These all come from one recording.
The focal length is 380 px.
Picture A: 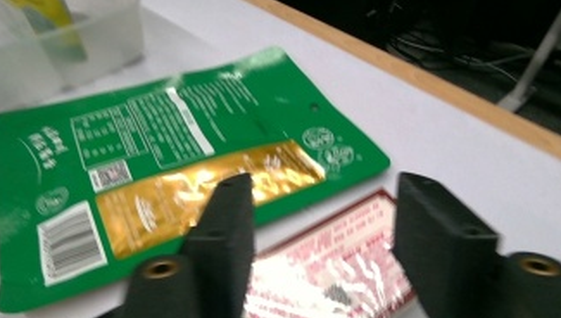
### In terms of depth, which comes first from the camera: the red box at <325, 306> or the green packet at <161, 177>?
the red box

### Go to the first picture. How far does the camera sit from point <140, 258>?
~19.5 centimetres

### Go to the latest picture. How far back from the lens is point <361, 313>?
~16.1 centimetres

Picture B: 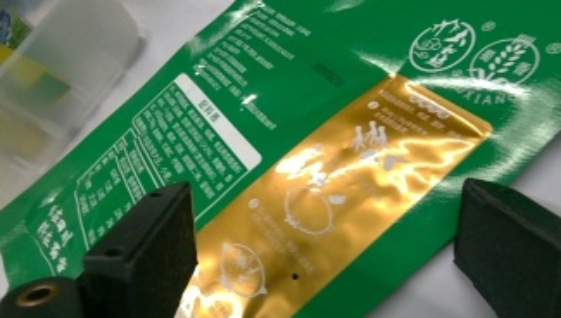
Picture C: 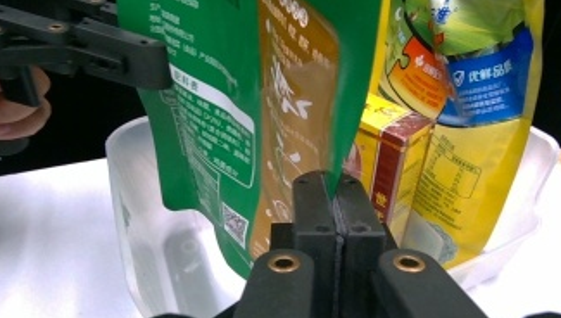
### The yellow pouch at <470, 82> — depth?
~16.6 centimetres

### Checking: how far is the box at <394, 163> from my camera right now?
~15.9 centimetres

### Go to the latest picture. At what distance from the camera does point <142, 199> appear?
~24.1 centimetres

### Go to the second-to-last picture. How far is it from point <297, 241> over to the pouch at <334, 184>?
~2.1 centimetres

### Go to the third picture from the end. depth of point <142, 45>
~33.2 centimetres

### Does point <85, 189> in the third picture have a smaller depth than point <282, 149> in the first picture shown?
no

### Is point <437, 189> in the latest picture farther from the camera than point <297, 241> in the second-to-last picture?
yes

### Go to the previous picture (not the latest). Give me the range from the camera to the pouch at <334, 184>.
~11.9 centimetres

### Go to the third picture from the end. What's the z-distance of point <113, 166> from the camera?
~23.2 centimetres

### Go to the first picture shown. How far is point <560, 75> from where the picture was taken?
~163.7 centimetres

